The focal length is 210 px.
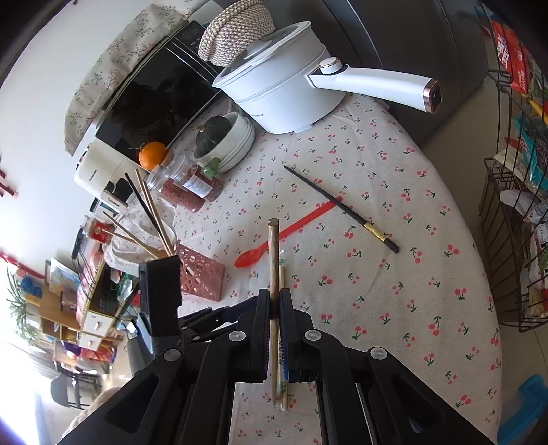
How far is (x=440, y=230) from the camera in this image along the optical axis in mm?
173

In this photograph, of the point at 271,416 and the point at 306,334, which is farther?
the point at 271,416

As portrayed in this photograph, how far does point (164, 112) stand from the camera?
46.6 centimetres

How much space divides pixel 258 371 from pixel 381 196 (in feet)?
0.795

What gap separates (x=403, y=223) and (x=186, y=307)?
1.302 ft

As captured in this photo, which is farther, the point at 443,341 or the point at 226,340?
the point at 443,341

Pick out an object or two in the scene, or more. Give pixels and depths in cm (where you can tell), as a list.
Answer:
- black rectangular block (160, 294): 13.6 cm
- pink basket (202, 274): 31.6 cm
- bare chopstick (273, 253)

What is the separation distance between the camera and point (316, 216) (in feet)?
0.930

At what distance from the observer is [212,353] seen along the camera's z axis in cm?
6.5

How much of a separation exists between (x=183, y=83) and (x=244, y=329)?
0.634 meters

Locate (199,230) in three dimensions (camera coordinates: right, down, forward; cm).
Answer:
(-17.1, -2.4, 45.3)

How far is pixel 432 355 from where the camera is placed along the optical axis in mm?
133

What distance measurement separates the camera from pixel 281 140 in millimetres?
406

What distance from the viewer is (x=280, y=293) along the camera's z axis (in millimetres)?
117

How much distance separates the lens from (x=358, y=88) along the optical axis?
20.6 centimetres

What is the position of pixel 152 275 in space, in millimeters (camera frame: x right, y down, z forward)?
(-90, 25, 134)

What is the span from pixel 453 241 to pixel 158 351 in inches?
11.28
